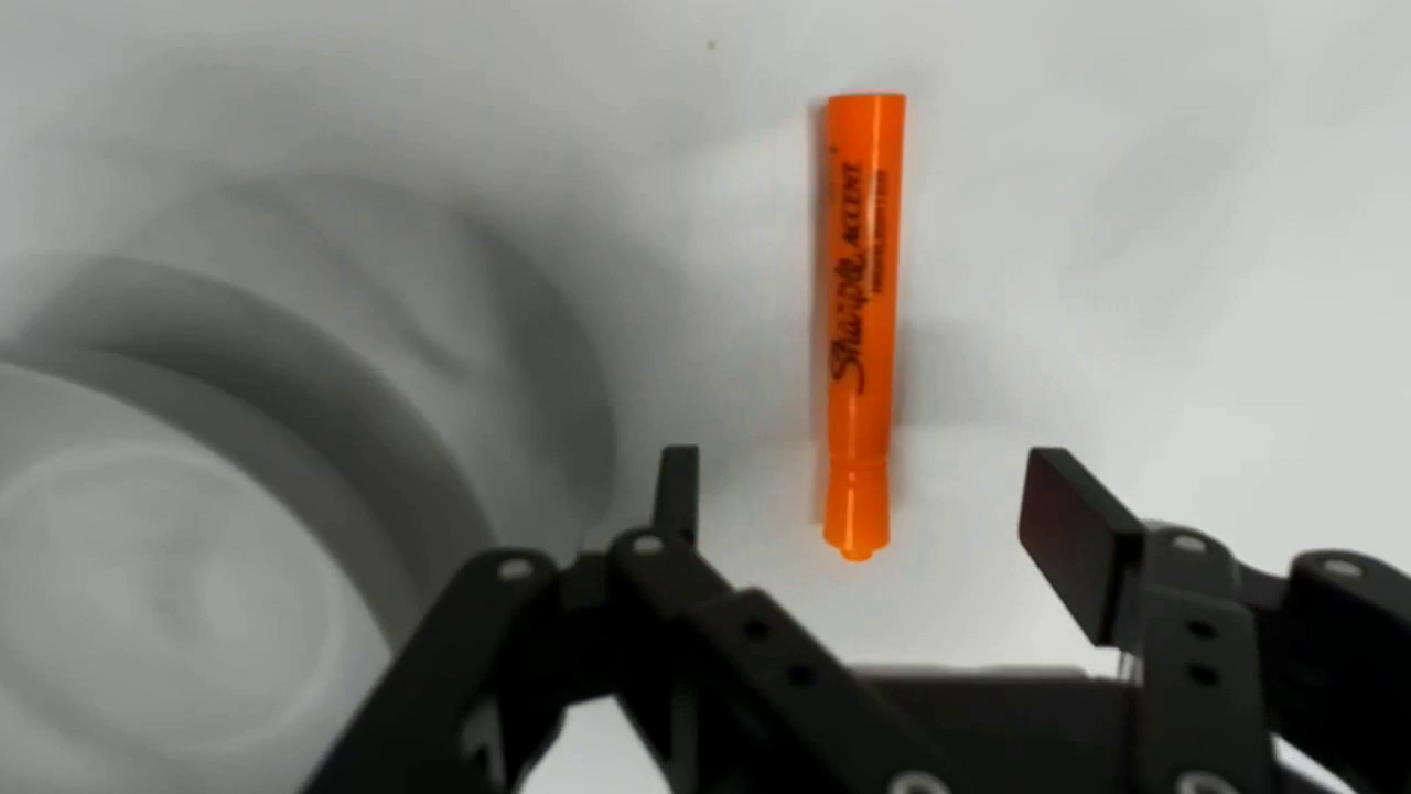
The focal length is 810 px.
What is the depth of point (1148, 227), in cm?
21.2
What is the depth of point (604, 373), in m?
0.211
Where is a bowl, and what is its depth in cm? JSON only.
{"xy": [167, 597], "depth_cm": 21.5}
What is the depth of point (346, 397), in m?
0.207
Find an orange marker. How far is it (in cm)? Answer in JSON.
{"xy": [865, 321], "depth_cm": 19.8}
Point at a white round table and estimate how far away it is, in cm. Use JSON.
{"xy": [1235, 288], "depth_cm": 21.9}
